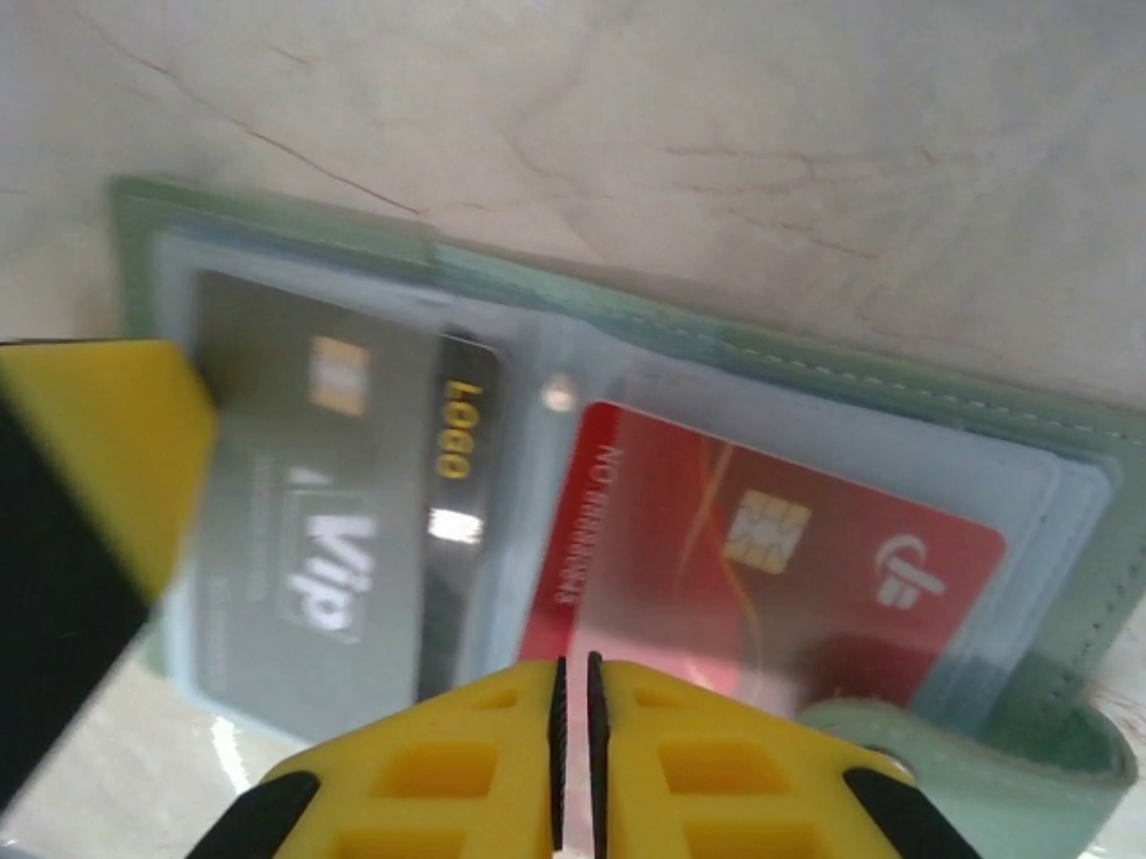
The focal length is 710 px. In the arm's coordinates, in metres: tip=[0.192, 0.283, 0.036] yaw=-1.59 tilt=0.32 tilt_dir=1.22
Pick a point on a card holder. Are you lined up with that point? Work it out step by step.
Card holder: pixel (1025, 460)
Spot straight below the gripper: (601, 638)
Gap right in the picture ≈ 0.051 m
Gap up in the picture ≈ 0.030 m
Picture right, in the arm's axes = (cos(yaw), sin(yaw)) = (cos(-1.59), sin(-1.59)) = (-0.019, -1.000)
Picture up, in the arm's axes = (-sin(yaw), cos(yaw)) = (1.000, -0.019)
Move = gap right × picture right + gap up × picture up = 0.051 × (-0.019, -1.000) + 0.030 × (1.000, -0.019) = (0.029, -0.052) m
Goal = tip + move = (0.192, 0.283) + (0.029, -0.052) = (0.221, 0.231) m
Length of the move = √(0.029² + (-0.052)²) = 0.060 m
Lined up (within 0.02 m)? 0.060 ≥ 0.02, so no
